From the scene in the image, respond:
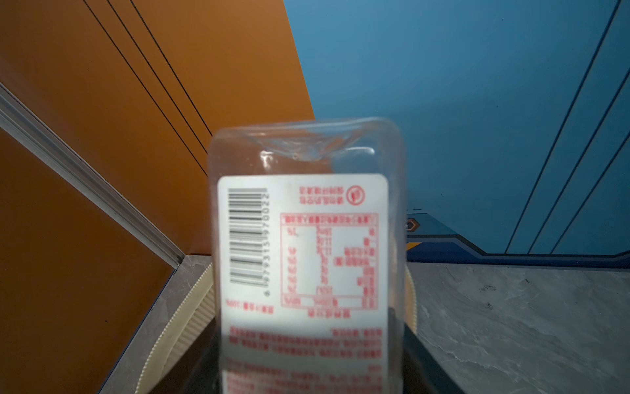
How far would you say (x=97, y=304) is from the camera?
577 mm

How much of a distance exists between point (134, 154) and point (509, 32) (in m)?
0.66

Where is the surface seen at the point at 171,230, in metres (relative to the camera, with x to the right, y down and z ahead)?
(-0.427, 0.115, 0.694)

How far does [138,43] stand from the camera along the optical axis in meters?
0.33

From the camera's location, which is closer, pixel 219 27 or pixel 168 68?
pixel 219 27

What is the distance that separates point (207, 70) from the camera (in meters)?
0.33

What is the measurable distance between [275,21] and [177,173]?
1.260ft

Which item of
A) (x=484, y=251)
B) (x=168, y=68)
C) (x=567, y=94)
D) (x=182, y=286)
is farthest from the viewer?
(x=182, y=286)

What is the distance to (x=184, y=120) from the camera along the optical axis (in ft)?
1.33

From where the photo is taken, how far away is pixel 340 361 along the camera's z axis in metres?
0.06

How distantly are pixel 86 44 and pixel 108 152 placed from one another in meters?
0.24

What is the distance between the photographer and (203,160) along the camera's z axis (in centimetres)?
46.4

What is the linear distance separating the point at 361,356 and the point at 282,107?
33.8 cm

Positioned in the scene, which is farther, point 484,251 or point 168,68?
point 484,251

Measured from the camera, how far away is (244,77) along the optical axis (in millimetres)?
330

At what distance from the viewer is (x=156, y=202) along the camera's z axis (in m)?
0.61

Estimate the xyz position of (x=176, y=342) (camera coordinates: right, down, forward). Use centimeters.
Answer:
(-14.8, 15.9, 24.9)
